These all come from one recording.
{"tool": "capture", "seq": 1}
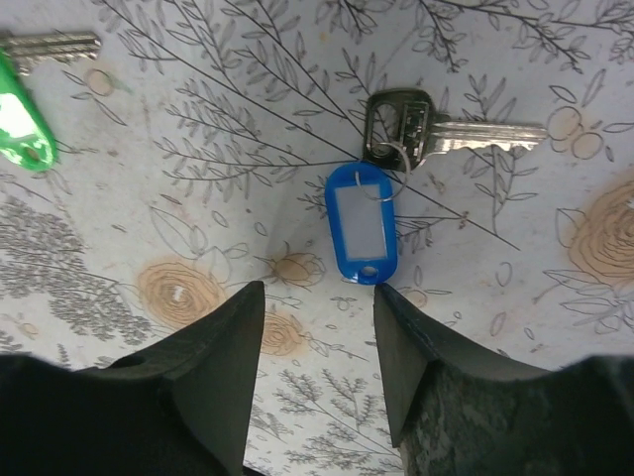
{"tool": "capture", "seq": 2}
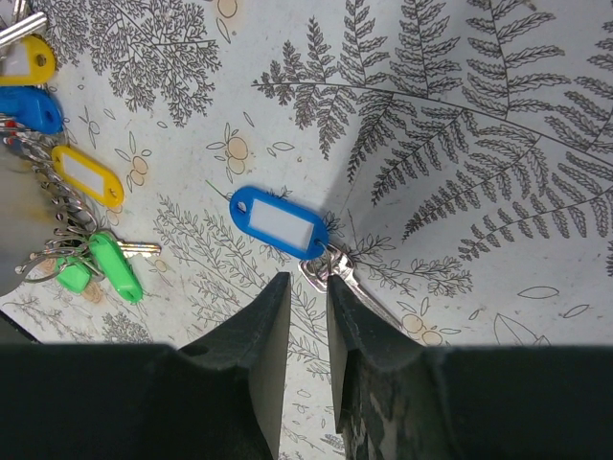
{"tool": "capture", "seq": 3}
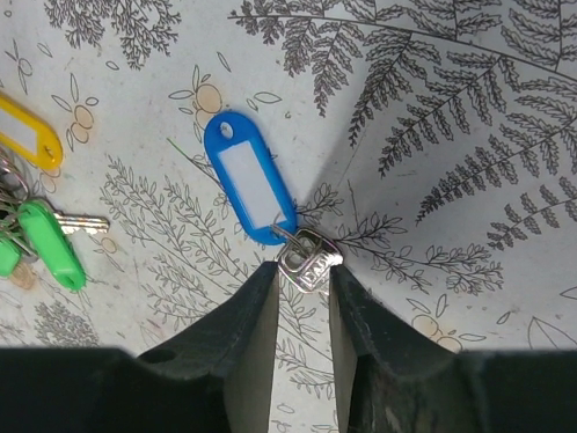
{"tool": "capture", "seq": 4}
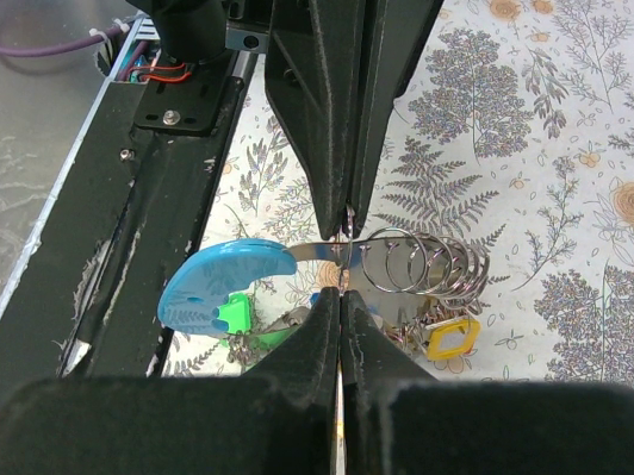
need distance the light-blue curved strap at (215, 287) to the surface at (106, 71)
361 mm
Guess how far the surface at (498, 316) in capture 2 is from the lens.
143 mm
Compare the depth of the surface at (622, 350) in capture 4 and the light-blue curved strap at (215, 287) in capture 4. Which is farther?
The surface at (622, 350) in capture 4
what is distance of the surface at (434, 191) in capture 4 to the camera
367 mm
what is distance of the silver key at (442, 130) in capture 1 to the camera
115 mm
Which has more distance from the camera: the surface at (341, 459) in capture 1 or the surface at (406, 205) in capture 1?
The surface at (341, 459) in capture 1
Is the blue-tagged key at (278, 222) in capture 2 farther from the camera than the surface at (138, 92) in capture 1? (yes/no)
Yes
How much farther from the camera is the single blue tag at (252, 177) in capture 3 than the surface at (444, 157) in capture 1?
35 mm
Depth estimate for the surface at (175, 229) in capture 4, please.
369 mm
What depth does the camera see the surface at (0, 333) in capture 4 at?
338 mm
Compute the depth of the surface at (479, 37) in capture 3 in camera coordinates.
109 mm
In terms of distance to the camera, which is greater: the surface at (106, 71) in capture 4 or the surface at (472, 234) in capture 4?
The surface at (106, 71) in capture 4
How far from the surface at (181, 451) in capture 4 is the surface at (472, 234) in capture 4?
341 mm
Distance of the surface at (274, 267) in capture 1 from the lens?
151 mm
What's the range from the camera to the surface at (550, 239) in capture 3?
122 mm
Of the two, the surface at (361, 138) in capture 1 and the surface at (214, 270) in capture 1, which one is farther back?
The surface at (214, 270) in capture 1
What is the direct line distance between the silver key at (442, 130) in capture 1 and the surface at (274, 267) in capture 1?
78 mm
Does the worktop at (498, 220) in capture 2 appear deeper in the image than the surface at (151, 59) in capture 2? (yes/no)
No
